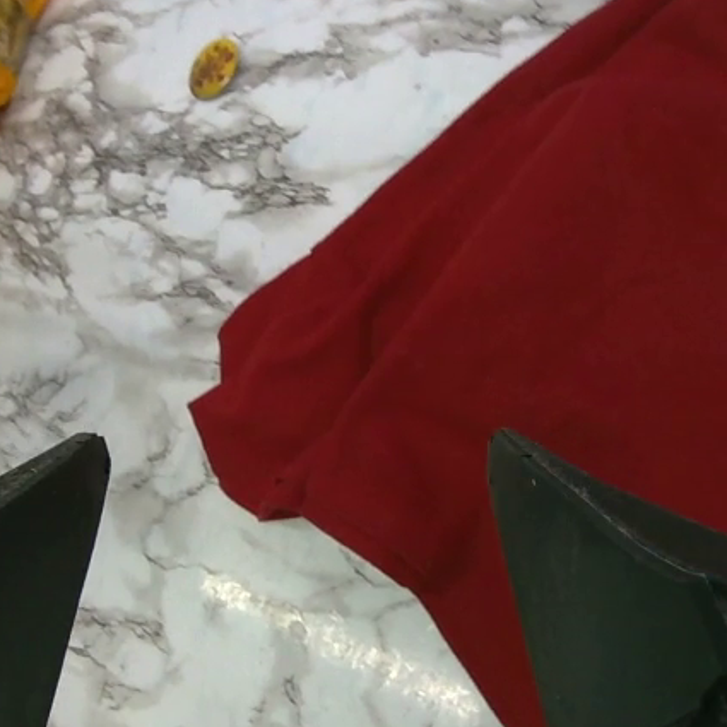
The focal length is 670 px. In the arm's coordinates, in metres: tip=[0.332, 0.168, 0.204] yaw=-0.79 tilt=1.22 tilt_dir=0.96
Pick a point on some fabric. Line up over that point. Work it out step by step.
Fabric: at (611, 272)
Spot straight below the gripper: (476, 506)
Gap right in the picture ≈ 0.068 m
Gap up in the picture ≈ 0.084 m
Picture right, in the arm's axes = (cos(yaw), sin(yaw)) = (cos(-0.79), sin(-0.79)) = (0.704, -0.710)
Picture up, in the arm's axes = (-sin(yaw), cos(yaw)) = (0.710, 0.704)
Move = gap right * picture right + gap up * picture up = 0.068 * (0.704, -0.710) + 0.084 * (0.710, 0.704) = (0.108, 0.011) m
Goal = tip + move = (0.332, 0.168) + (0.108, 0.011) = (0.440, 0.179) m
Length of the move = sqrt(0.108^2 + 0.011^2) = 0.109 m
Already lined up (within 0.02 m)? 0.109 >= 0.02, so no
